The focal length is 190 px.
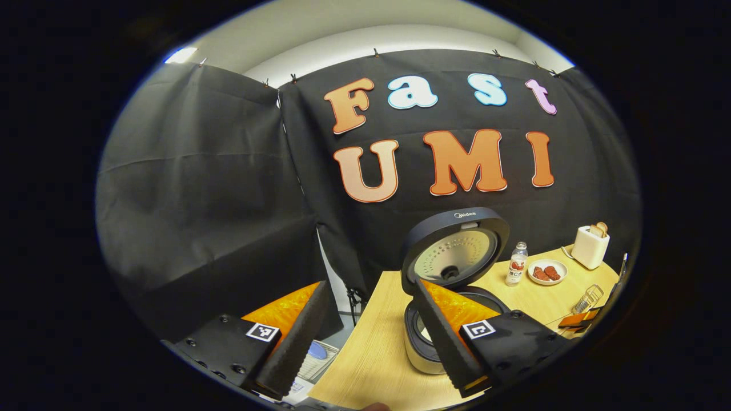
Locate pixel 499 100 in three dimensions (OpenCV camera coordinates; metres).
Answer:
(0.622, -0.568, 0.535)

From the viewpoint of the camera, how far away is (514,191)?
2.013 ft

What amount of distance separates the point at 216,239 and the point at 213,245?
26 millimetres

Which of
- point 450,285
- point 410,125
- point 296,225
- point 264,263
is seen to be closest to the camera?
point 450,285

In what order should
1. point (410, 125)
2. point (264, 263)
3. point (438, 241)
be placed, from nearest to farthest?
point (438, 241) < point (264, 263) < point (410, 125)

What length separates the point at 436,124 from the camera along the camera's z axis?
686 millimetres

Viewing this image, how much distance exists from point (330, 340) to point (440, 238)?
4.766ft

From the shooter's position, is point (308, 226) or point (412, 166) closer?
point (412, 166)

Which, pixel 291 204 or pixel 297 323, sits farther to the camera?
pixel 291 204

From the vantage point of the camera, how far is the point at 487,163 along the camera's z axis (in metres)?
0.641

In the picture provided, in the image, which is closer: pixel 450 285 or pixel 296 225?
pixel 450 285

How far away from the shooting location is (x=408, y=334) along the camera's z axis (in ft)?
0.918

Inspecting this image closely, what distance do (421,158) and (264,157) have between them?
2.404ft

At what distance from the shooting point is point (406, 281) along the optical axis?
341 millimetres

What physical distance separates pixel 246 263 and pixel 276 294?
0.247 metres

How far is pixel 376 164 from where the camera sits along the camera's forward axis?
83.8 cm

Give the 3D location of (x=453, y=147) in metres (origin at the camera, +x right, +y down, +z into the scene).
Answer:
(0.371, -0.287, 0.677)

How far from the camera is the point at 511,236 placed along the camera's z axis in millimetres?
644

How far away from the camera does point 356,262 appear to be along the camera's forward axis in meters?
1.110

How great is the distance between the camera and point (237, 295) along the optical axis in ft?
1.446

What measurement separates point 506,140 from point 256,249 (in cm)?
116.4

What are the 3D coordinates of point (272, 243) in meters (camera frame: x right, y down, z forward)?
(-0.395, 0.173, 0.677)

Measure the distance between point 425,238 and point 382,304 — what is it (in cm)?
48.4
